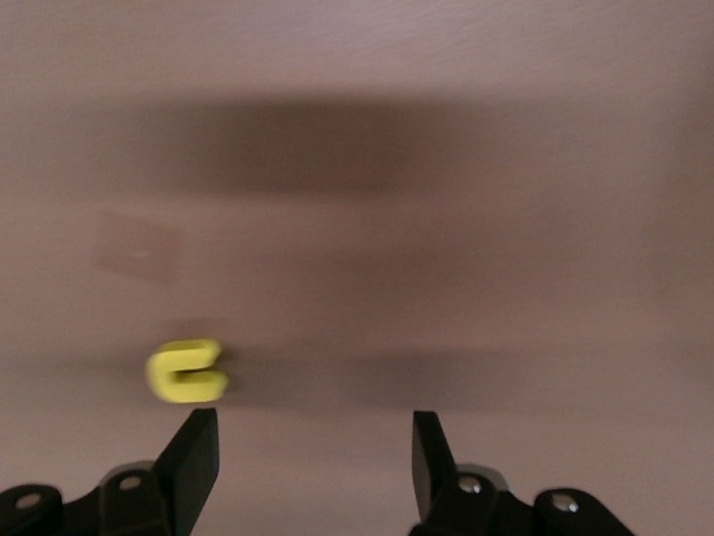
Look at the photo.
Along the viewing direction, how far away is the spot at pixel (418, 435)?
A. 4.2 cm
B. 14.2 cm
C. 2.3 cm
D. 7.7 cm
B

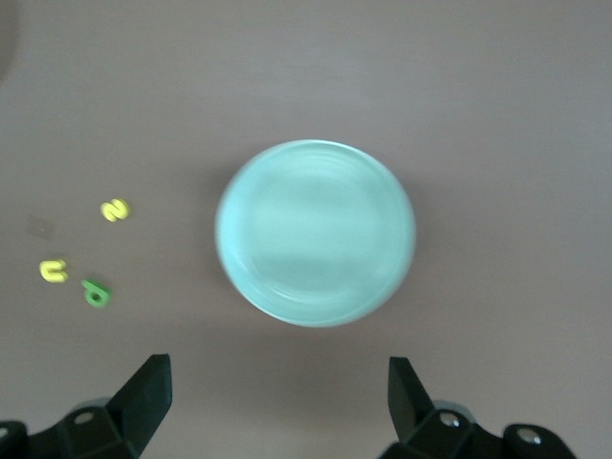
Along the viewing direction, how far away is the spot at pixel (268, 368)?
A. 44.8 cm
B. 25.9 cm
A

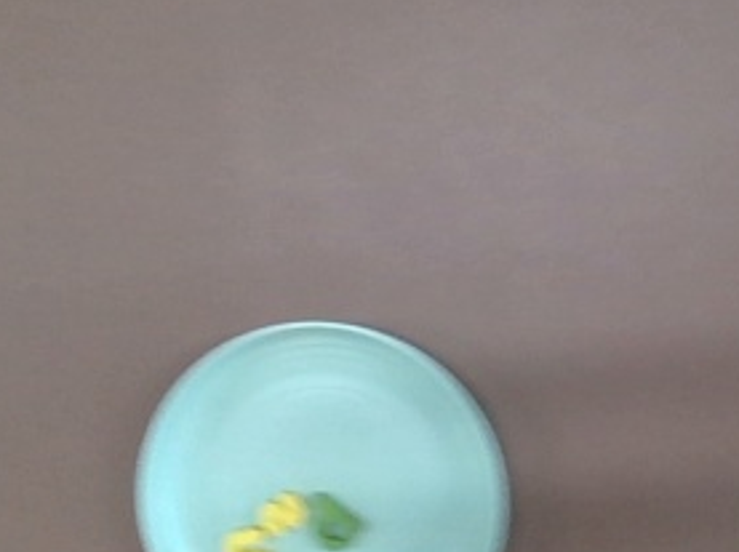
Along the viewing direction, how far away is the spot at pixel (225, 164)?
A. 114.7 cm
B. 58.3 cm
B

